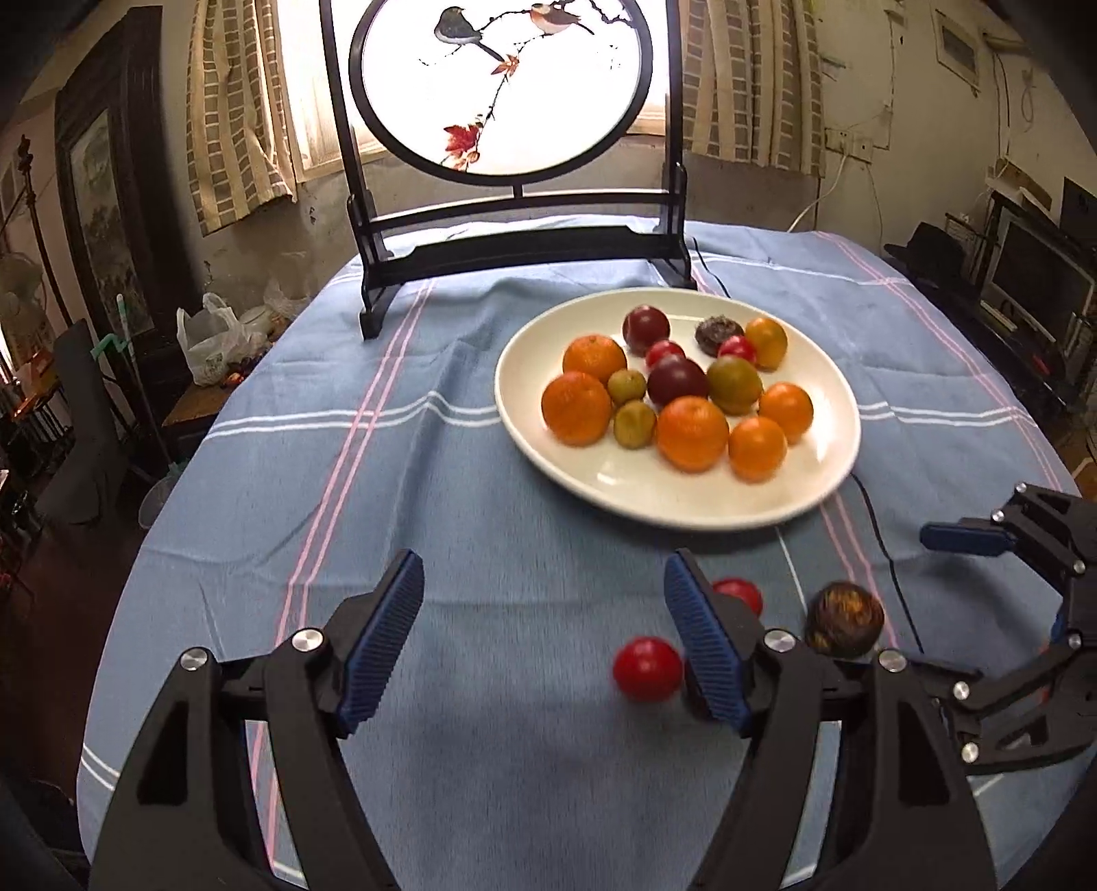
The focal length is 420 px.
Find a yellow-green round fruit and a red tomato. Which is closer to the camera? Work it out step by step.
Yellow-green round fruit: pixel (634, 422), depth ≈ 24.6 cm
Red tomato: pixel (645, 666), depth ≈ 14.8 cm
Compare the depths: 14.8 < 24.6
Closer: red tomato
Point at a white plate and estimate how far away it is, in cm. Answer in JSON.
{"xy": [634, 484], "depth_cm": 23.6}
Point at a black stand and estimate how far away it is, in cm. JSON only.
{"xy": [588, 242], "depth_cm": 42.3}
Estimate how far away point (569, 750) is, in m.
0.144
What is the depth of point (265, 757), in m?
0.131
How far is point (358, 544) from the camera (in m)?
0.219
